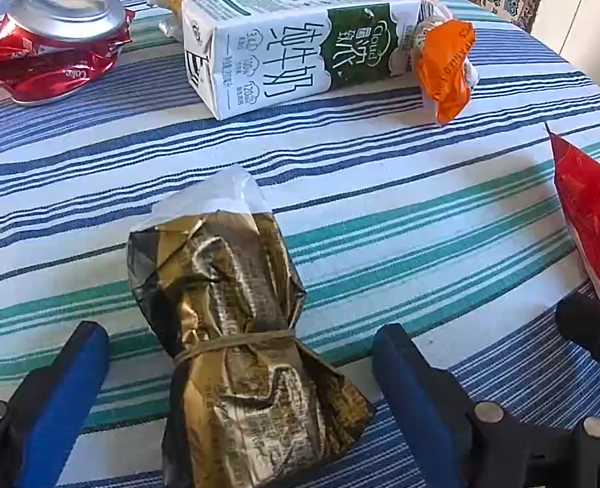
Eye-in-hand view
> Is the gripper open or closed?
It is open.
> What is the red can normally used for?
Holding a drink.
> Need depth of the spot at pixel [118, 114] from the camera. A rough figure will do.
17 cm or so.
> Judging from the image, how far is the milk carton @ [299, 51] from the spot at pixel [340, 119]? A rough figure will do.
About 4 cm, straight-line.
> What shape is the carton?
The carton is a rectangular box.
> Which is more close to camera, the milk carton @ [299, 51] or the crumpled gold foil packet @ [239, 342]?
The crumpled gold foil packet, it seems.
